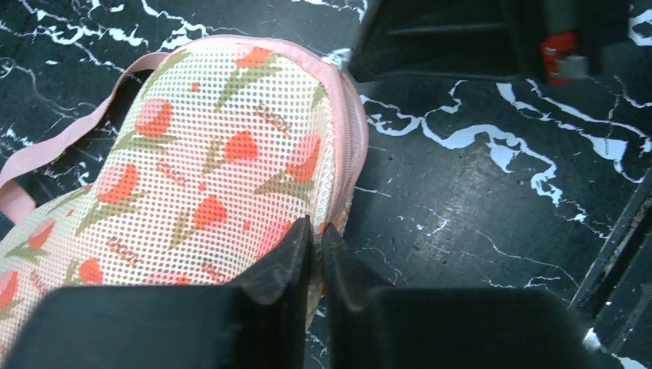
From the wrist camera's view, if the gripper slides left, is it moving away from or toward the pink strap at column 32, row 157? toward
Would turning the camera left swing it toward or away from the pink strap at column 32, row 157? toward
